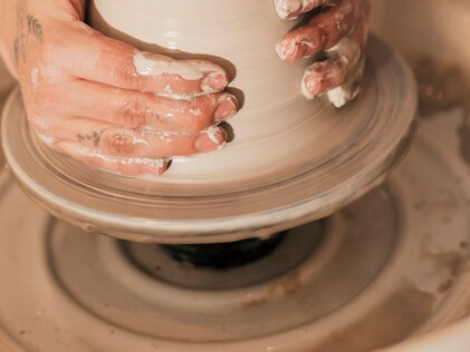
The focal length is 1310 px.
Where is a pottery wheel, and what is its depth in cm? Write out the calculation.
Position in the image: (229, 195)
Edges: (41, 205), (406, 142)
Apparent size = sqrt((406 - 41)^2 + (205 - 142)^2) = 370 px
True size ≈ 20.5 cm
Distance = focal length * true size / apparent size = 1310 * 20.5 / 370 = 72.6 cm
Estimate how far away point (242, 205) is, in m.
0.71
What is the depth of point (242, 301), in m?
0.80
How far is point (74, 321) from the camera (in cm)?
79.4
